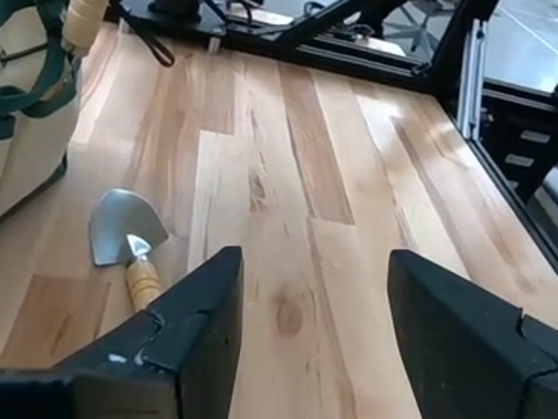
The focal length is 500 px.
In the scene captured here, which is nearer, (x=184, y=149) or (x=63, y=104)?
(x=63, y=104)

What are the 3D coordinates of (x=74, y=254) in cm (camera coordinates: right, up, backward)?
(-12.6, -2.8, -30.4)

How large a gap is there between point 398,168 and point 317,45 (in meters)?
0.25

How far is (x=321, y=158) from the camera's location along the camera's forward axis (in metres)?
0.47

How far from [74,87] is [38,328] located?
5.20 inches

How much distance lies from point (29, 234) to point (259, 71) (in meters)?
0.36

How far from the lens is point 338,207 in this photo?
0.42 metres

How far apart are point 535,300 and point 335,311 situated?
0.18m

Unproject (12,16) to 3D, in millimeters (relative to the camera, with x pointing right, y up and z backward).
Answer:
(-123, 89, -223)

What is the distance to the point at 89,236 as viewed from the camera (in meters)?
0.32

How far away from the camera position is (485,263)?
0.41m

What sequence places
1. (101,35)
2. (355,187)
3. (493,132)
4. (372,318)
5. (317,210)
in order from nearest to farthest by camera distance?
1. (372,318)
2. (317,210)
3. (355,187)
4. (101,35)
5. (493,132)

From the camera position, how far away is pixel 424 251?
1.323 feet

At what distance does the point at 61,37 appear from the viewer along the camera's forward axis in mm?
253

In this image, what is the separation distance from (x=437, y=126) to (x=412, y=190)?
6.84 inches

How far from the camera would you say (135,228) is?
32.2 centimetres

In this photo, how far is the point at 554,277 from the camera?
42.6 cm

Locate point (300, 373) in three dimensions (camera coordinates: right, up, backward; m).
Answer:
(0.012, -0.093, -0.284)

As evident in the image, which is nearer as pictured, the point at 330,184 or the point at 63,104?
the point at 63,104

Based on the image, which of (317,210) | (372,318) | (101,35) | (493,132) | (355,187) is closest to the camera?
(372,318)

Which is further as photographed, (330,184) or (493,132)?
(493,132)

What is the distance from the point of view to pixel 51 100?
0.26 m

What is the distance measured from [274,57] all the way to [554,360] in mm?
608
